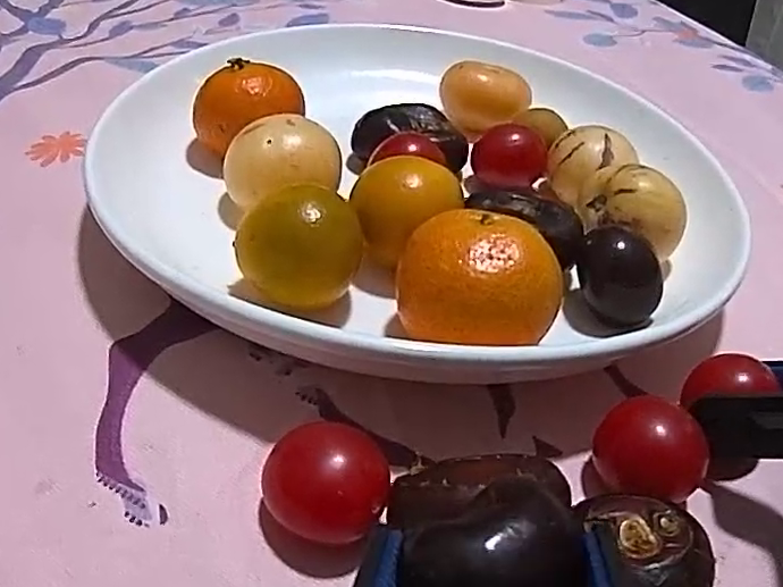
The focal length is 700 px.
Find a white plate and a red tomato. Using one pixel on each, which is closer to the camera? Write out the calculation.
White plate: at (156, 202), depth ≈ 23.0 cm
Red tomato: at (326, 479), depth ≈ 15.2 cm
Compare the depths: 15.2 < 23.0
Answer: red tomato
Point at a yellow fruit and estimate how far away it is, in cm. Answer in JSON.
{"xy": [301, 243], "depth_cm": 18.7}
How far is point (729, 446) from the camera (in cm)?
18.4
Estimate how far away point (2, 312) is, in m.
0.193
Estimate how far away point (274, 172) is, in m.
0.222
